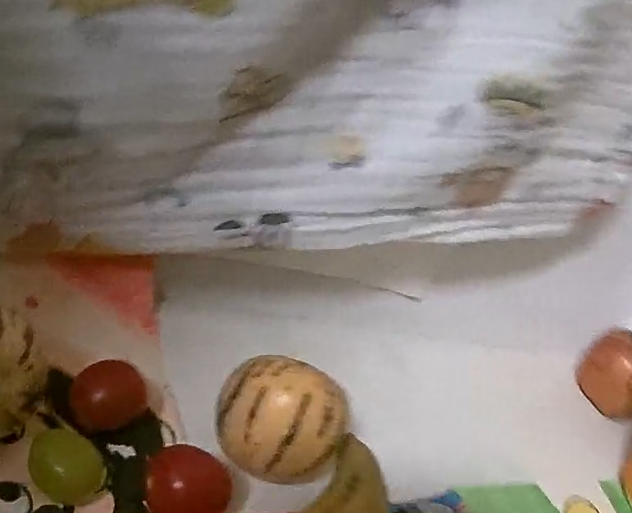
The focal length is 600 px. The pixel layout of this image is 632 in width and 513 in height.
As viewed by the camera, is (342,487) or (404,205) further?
(404,205)

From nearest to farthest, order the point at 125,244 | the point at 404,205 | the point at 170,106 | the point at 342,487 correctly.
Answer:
the point at 342,487, the point at 170,106, the point at 125,244, the point at 404,205

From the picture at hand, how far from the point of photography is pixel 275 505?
23.0cm

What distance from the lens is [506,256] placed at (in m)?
0.383

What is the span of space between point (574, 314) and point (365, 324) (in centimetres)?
17.6

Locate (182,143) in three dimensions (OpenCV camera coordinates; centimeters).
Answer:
(-5.5, -4.8, 25.2)

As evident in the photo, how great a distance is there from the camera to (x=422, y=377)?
35.2 centimetres

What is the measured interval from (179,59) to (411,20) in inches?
4.23

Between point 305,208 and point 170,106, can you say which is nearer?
point 170,106

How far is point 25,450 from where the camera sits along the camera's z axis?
205mm

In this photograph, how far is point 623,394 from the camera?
387 mm

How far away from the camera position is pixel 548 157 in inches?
12.06

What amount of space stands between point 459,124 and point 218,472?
0.186 m

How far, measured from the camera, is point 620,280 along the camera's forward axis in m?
0.430

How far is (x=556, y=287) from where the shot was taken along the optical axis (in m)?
0.412

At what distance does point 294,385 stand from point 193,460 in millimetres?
46

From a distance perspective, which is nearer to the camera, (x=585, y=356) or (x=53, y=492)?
(x=53, y=492)

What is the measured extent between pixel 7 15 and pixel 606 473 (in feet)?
1.321

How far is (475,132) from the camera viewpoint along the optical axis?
27.9 cm

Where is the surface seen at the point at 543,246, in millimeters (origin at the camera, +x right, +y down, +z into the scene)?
(150, -11, 387)

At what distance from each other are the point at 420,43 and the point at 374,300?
16.1 cm

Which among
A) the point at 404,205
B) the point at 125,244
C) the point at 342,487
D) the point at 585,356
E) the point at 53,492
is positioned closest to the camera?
the point at 53,492

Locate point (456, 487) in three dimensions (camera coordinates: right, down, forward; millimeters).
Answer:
(72, 110, 282)
